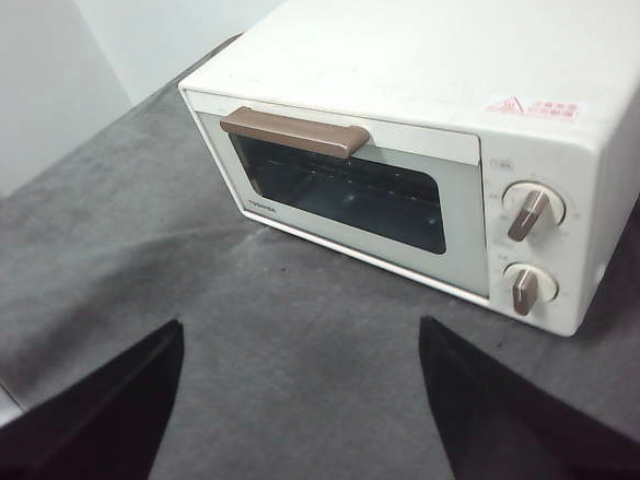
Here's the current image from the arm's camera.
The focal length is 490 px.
Prompt: Along the approach axis only, how far from the fingertips to the oven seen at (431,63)?
Response: Approx. 26.9 cm.

Prompt: quick check: the oven left or right of the tool tip
Response: Right.

Prompt: From the gripper's perspective, how far above or below its aim is the oven?
Response: Up: 4.5 cm.

